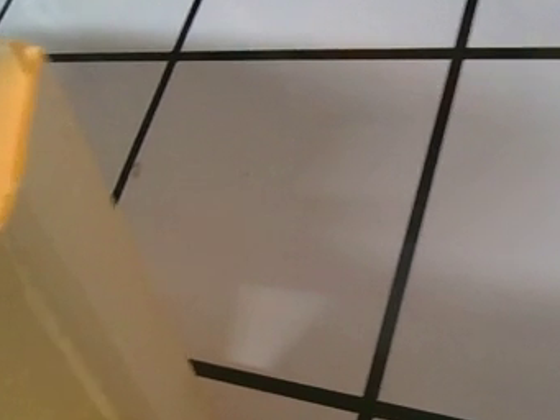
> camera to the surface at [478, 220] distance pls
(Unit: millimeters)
155 mm.
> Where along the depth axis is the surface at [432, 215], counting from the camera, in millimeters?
161 mm.
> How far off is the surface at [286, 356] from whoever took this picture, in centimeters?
16.1 cm.
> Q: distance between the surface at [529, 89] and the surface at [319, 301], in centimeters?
7.7 cm.
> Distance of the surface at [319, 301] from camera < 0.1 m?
No.
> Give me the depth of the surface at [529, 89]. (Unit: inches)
6.5 in.
